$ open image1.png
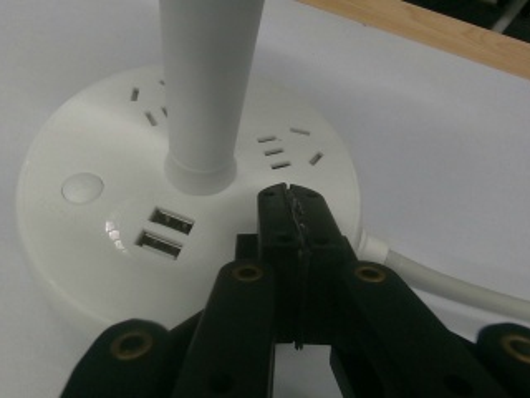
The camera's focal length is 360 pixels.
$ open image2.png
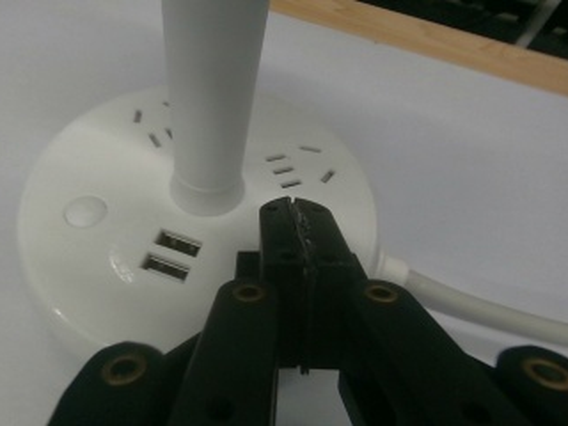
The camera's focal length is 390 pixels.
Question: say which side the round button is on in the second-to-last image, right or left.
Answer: left

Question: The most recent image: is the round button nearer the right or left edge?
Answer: left

